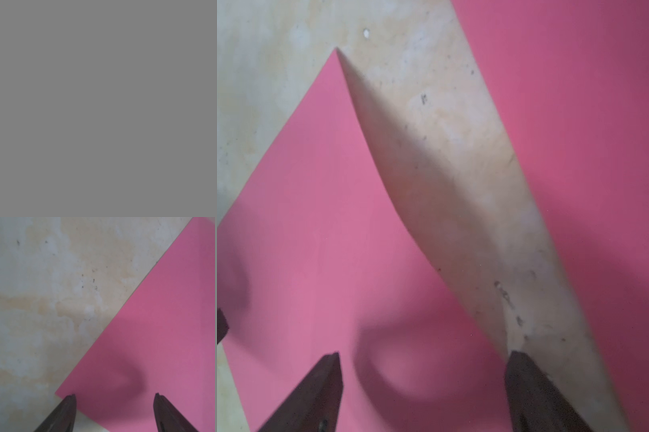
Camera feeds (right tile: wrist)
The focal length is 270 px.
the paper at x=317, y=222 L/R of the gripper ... left
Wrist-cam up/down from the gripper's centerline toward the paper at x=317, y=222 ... up
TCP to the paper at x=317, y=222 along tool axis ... 2.1 inches
